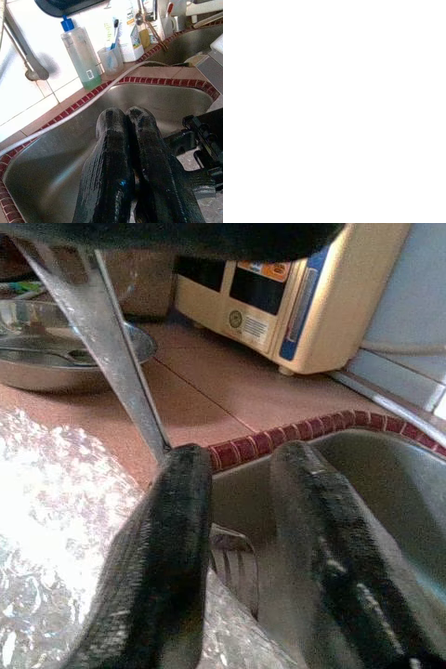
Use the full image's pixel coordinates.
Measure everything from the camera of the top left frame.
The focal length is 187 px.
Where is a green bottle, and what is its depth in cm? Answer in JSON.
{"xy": [81, 56], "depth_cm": 52.7}
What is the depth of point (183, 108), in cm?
46.4
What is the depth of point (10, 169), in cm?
38.6
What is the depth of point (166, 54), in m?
0.74
